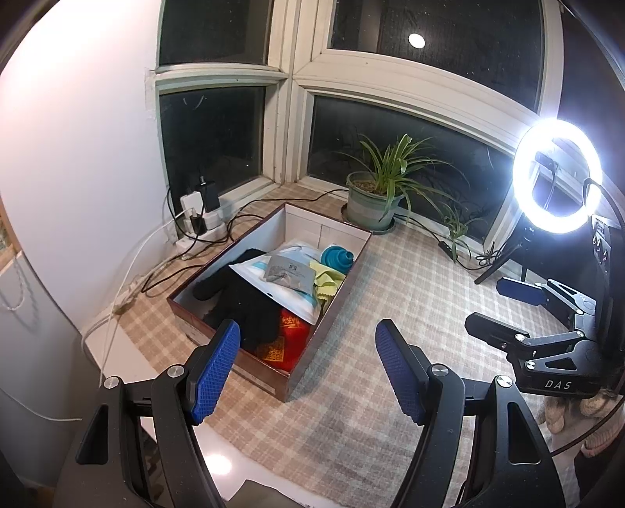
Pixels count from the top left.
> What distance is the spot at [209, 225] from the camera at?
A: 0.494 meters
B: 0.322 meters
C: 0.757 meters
A
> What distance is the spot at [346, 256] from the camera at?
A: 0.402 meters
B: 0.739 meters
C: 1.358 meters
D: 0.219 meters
A
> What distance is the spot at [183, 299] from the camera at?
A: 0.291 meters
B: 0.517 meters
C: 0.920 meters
A
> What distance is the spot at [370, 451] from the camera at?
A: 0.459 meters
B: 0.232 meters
B
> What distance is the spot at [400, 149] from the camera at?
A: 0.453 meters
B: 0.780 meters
A
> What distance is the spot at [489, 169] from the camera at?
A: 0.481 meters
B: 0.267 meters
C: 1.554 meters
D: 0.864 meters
A
